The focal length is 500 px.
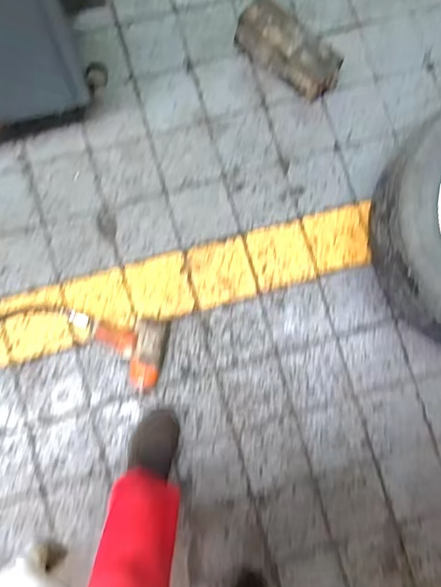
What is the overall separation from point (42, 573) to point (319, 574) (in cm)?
81.1

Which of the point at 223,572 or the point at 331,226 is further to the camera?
the point at 331,226

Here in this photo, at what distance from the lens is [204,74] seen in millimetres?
1314

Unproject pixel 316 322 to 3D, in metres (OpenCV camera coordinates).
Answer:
(0.236, 0.073, 1.239)

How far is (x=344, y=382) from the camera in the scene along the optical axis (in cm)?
122.2

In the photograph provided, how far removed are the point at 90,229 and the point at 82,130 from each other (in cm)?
25.3

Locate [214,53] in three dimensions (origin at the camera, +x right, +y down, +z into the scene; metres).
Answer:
(-0.017, -0.616, 1.326)

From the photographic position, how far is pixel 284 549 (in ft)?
3.773

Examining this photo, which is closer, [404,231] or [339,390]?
[404,231]

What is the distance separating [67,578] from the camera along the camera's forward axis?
1095 millimetres

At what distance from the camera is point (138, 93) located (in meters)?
1.286

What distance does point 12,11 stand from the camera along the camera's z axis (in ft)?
2.834

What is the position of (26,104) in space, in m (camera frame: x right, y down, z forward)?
(-0.414, -0.402, 1.083)

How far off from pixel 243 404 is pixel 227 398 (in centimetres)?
4.2

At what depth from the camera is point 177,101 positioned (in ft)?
4.243

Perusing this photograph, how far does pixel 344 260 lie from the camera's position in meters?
1.267

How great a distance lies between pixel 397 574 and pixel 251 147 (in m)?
1.094

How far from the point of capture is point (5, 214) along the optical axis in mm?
1221

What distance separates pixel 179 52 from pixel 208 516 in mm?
1154

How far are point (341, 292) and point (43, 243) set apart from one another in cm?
74.1

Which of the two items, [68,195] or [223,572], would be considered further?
[68,195]
